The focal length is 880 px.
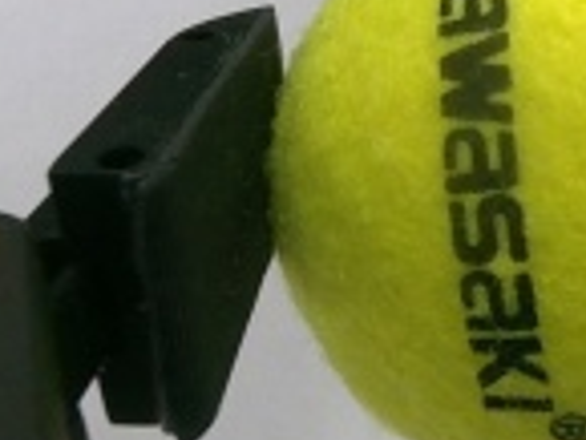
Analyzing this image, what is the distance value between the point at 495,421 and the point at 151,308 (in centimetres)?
3.0

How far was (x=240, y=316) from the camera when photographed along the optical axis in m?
0.091

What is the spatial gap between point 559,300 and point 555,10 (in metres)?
0.021

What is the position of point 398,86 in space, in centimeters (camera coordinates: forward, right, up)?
(6.6, 0.8, 1.0)

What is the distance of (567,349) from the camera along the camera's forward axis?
2.49 inches

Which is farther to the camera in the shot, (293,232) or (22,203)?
(22,203)

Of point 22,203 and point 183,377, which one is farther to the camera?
point 22,203

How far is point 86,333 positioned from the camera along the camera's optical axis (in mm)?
81

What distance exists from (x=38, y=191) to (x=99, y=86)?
48 mm

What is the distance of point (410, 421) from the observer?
77mm

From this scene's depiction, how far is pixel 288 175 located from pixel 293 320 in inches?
7.42

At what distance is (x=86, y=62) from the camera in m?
0.329

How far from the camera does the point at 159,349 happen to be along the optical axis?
3.17 inches

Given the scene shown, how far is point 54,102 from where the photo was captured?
1.042ft

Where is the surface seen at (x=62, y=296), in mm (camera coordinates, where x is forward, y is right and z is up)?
(78, -18, -6)

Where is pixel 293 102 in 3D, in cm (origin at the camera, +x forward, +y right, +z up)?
(7.9, 0.0, 1.0)

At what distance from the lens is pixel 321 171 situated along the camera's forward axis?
7.3 cm

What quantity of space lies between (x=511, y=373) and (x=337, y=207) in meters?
0.019

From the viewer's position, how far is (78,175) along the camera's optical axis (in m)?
0.075
